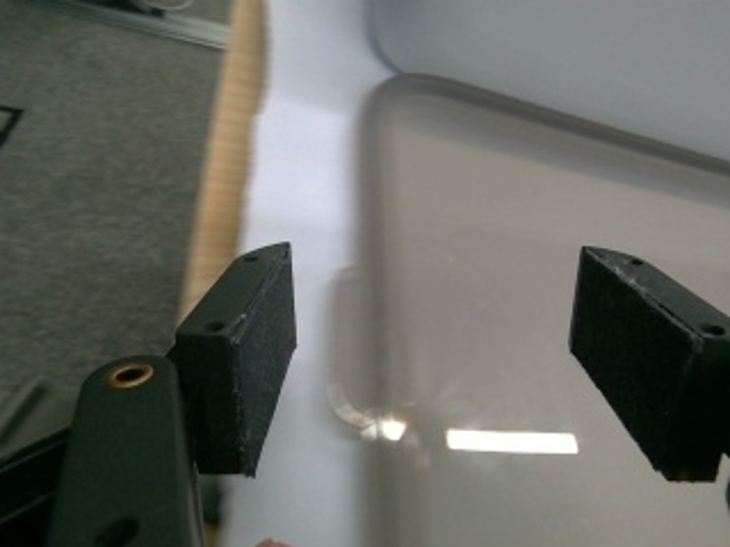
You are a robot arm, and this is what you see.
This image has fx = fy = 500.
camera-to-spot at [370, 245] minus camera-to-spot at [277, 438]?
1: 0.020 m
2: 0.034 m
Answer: 2
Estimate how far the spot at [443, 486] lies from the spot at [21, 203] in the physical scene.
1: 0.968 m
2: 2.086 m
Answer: 1
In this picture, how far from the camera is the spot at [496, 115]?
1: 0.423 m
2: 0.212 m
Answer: 2
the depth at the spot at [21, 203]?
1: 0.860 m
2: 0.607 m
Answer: 1
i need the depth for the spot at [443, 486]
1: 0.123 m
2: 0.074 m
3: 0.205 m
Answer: 1
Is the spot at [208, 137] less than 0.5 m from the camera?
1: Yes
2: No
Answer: 2
